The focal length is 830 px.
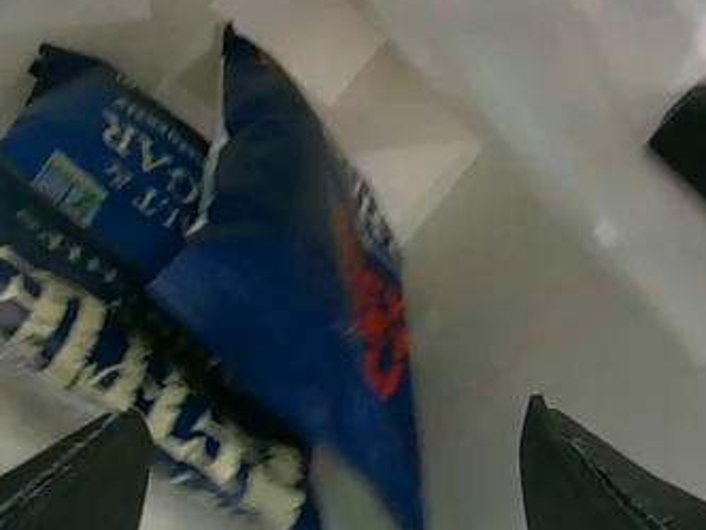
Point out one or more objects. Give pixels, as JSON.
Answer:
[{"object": "flat blue packet", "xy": [81, 296]}, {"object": "upright blue packet", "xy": [315, 328]}]

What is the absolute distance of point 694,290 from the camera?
0.441 feet

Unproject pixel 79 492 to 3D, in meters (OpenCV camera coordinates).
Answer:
(-0.039, 0.033, 0.117)

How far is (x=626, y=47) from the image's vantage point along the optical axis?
0.414 ft

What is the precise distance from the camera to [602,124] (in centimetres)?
13.4

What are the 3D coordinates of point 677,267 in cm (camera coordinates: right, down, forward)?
(5.3, 0.0, 13.5)

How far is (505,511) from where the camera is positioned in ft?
0.775

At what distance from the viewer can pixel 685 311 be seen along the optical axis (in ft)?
0.449

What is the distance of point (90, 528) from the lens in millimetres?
120

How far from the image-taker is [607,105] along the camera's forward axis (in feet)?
0.434

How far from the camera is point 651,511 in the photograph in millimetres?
88
